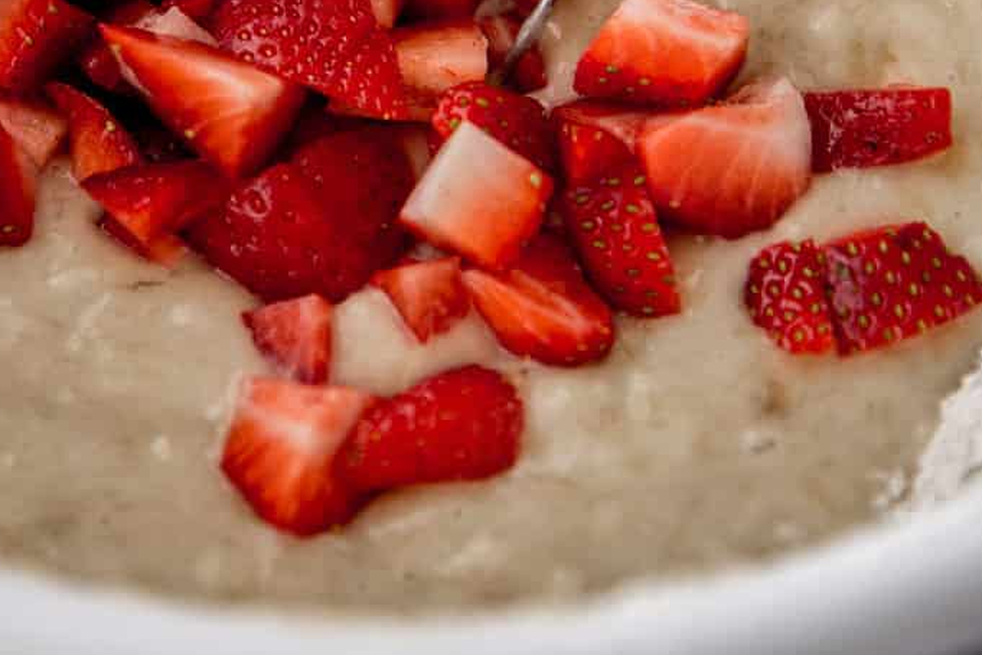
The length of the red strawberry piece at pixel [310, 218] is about 26 mm.
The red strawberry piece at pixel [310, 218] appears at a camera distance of 411 mm.
